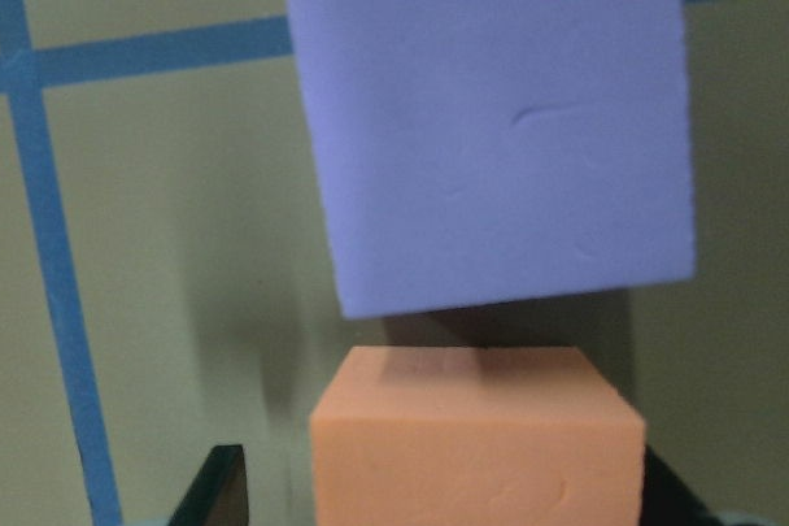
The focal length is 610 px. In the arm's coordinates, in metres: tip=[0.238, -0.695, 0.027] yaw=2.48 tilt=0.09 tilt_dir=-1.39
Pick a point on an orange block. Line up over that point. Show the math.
Orange block: pixel (479, 473)
Going straight down, the gripper lands at: (427, 456)
Error right in the image ≈ 0.010 m
Error up in the image ≈ 0.014 m, ignoring height (the point only appears below the landing spot because of the viewpoint)
Image right, in the arm's axes = (cos(yaw), sin(yaw)) = (cos(2.48), sin(2.48)) = (-0.789, 0.614)
Image up, in the arm's axes = (-sin(yaw), cos(yaw)) = (-0.614, -0.789)
Move = error right × image right + error up × image up = 0.010 × (-0.789, 0.614) + 0.014 × (-0.614, -0.789) = (-0.016, -0.005) m
Target = tip + move = (0.238, -0.695) + (-0.016, -0.005) = (0.222, -0.700) m
Length of the move = √((-0.016)² + (-0.005)²) = 0.017 m
Lined up before the move (within 0.02 m)? 0.017 < 0.02, so yes
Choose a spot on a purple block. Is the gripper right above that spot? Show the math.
Purple block: pixel (501, 148)
Going straight down, the gripper lands at: (427, 456)
Error right in the image ≈ 0.013 m
Error up in the image ≈ 0.072 m
Image right, in the arm's axes = (cos(yaw), sin(yaw)) = (cos(2.48), sin(2.48)) = (-0.789, 0.614)
Image up, in the arm's axes = (-sin(yaw), cos(yaw)) = (-0.614, -0.789)
Move = error right × image right + error up × image up = 0.013 × (-0.789, 0.614) + 0.072 × (-0.614, -0.789) = (-0.054, -0.049) m
Target = tip + move = (0.238, -0.695) + (-0.054, -0.049) = (0.184, -0.744) m
Length of the move = √((-0.054)² + (-0.049)²) = 0.073 m
Lined up (within 0.02 m)? 0.073 ≥ 0.02, so no
